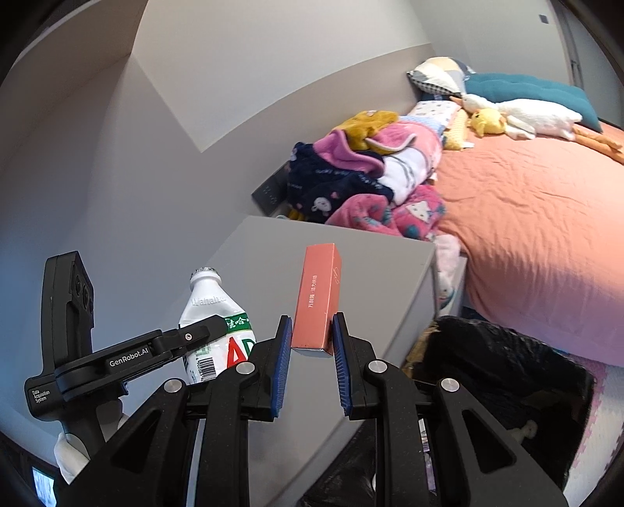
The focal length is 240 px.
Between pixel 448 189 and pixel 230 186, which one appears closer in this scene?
pixel 230 186

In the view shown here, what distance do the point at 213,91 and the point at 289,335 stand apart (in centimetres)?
63.6

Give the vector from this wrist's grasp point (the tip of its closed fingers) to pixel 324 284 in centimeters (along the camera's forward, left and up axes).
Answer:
(0.2, -0.5, 2.5)

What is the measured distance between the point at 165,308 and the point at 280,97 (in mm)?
679

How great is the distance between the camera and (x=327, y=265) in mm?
137

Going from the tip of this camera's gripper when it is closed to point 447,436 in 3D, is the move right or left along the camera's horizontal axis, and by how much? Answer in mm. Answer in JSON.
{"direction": "right", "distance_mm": 38}

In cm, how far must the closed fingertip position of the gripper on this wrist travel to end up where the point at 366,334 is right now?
16.1

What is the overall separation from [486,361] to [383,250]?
0.832 feet

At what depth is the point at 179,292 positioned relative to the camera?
1.769 feet

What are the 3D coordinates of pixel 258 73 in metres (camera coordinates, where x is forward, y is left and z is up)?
(0.525, 0.158, 0.551)

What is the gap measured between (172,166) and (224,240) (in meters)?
0.24

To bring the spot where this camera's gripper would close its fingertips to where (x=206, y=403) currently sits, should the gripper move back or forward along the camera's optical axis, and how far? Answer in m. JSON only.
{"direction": "back", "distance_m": 0.065}

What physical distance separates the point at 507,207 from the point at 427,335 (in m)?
0.60

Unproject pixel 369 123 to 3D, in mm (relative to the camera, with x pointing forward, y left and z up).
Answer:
(654, -178, 441)

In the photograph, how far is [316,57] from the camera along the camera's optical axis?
641mm

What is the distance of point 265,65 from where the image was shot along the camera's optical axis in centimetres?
52.8

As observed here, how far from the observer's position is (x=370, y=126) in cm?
63.3

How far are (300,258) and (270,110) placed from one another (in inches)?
19.06

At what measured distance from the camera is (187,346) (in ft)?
0.48

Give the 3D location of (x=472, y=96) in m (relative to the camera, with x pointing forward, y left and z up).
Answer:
(0.905, -0.931, 0.969)

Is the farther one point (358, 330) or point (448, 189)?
point (448, 189)

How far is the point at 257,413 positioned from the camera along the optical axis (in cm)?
6.5

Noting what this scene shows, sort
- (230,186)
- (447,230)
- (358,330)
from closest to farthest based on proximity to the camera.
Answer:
(358,330), (230,186), (447,230)

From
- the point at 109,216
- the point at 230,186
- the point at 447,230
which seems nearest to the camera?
the point at 109,216

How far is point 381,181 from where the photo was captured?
0.58 m

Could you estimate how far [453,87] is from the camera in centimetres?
101.6

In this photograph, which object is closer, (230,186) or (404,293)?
(404,293)
